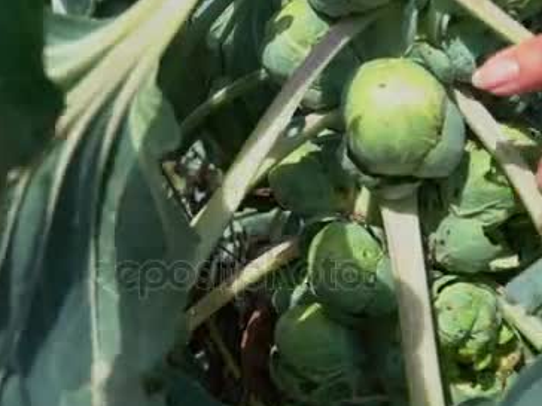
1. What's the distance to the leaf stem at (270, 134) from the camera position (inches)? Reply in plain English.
Relative to the camera, the leaf stem at (270, 134) sits at a depth of 23in.
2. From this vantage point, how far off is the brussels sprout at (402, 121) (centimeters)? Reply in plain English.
From the viewpoint of this photo, the brussels sprout at (402, 121) is 57cm away.
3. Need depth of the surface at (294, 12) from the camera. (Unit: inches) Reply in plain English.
The estimated depth of the surface at (294, 12) from the camera is 24in.
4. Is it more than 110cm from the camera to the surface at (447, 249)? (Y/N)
N
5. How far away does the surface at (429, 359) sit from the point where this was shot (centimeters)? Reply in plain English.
From the lens, the surface at (429, 359) is about 57cm away.
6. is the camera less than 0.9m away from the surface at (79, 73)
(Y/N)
Y
